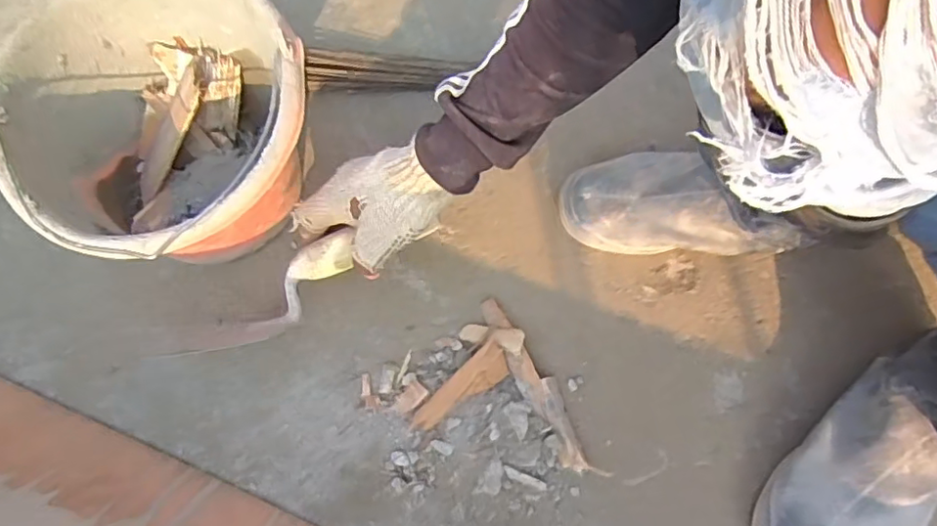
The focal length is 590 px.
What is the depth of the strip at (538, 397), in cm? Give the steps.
Edge pixels: (485, 299), (587, 470)
Physical size ≈ 17.1 cm
Size in pixels = √((587 − 485)² + (470 − 299)²) = 199 px
Distance from the camera = focal length × physical size ÷ size in pixels = 590 × 17.1 ÷ 199 = 50.7 cm
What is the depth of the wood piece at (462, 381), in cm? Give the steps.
Edge pixels: (499, 345), (416, 429)
Physical size ≈ 9.9 cm
Size in pixels = √((499 − 416)² + (429 − 345)²) = 118 px
Distance from the camera = focal length × physical size ÷ size in pixels = 590 × 9.9 ÷ 118 = 49.5 cm
